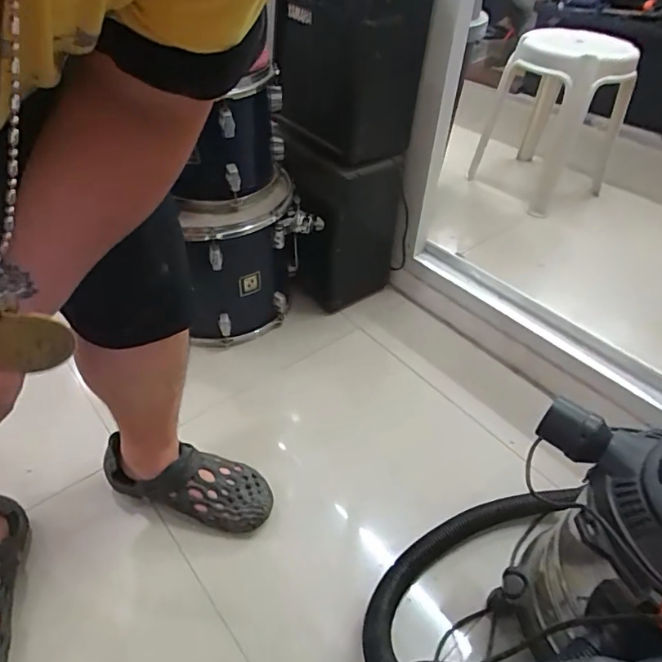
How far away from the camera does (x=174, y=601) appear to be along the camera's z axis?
75.6cm

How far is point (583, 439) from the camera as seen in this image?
0.597 meters

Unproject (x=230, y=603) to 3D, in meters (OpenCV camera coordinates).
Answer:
(-0.156, 0.424, 0.769)

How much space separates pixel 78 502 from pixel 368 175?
859 millimetres

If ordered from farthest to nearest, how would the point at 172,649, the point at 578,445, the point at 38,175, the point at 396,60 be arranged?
1. the point at 396,60
2. the point at 172,649
3. the point at 578,445
4. the point at 38,175

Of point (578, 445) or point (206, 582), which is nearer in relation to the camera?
point (578, 445)

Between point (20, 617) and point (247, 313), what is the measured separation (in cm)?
65.8

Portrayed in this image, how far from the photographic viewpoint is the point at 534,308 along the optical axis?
1.153 m

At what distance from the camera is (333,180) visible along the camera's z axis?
1.091 m

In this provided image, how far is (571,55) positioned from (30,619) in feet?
5.753

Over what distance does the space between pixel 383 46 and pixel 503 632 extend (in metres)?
1.028

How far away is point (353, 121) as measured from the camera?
1008 mm

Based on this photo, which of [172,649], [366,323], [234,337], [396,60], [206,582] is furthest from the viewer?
[366,323]

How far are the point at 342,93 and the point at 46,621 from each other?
105.2cm

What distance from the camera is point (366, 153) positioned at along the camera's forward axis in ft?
3.374

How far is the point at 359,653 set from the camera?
74.1 centimetres

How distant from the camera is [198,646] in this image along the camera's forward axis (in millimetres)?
714

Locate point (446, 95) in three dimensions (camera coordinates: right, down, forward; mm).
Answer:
(238, -485, 1016)

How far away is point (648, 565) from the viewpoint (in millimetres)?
492

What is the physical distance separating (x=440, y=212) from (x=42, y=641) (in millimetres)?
1595

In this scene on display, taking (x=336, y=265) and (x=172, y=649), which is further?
(x=336, y=265)

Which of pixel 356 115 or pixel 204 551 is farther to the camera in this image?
pixel 356 115

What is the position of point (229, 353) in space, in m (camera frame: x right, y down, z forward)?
(-0.238, 0.053, 1.157)
